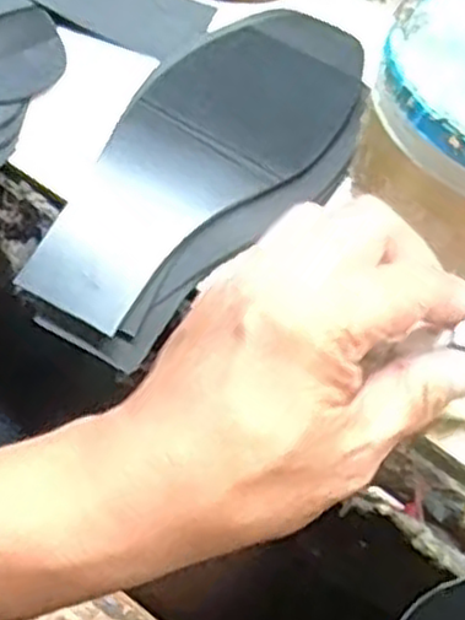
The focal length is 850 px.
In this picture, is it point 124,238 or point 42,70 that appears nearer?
point 124,238

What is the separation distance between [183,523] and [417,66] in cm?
17.8

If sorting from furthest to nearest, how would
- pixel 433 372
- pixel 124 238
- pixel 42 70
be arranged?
pixel 42 70 → pixel 124 238 → pixel 433 372

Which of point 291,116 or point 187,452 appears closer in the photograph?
point 187,452

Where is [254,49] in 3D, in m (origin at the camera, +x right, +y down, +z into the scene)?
(0.011, -0.129, 0.410)

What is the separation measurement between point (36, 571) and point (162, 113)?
208 millimetres

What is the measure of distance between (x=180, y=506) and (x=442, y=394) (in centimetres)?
9.6

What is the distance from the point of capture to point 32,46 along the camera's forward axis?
0.404 metres

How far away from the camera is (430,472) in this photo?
0.341 metres

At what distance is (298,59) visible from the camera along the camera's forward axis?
16.03 inches

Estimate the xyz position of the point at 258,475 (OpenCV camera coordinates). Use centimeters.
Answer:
(0.8, 4.9, 26.2)

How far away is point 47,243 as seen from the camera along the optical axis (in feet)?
1.156

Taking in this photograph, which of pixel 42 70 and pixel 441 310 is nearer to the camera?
pixel 441 310

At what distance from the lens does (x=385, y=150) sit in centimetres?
34.0

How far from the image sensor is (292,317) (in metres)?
0.265

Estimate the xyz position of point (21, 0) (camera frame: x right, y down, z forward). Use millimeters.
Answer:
(-107, -156, 415)

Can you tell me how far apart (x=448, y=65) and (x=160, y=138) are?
13.5 cm

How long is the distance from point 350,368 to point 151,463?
0.227 ft

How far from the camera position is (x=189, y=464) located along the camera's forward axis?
0.262m

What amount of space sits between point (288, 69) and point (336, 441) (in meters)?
0.206

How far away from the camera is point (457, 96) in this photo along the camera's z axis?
0.299 metres

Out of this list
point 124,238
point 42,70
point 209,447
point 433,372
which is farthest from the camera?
point 42,70

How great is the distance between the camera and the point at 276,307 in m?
0.267
